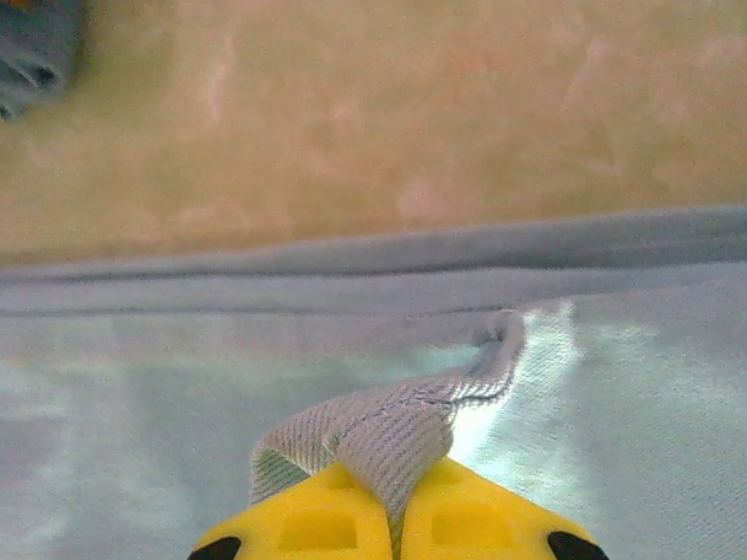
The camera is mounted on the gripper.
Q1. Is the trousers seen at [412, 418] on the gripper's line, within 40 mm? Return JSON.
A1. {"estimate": true}

